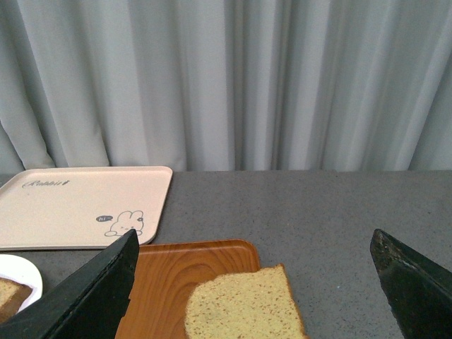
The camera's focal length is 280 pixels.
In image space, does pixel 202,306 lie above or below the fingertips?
below

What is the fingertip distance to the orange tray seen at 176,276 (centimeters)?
36.3

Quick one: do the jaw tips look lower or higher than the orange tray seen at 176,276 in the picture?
higher

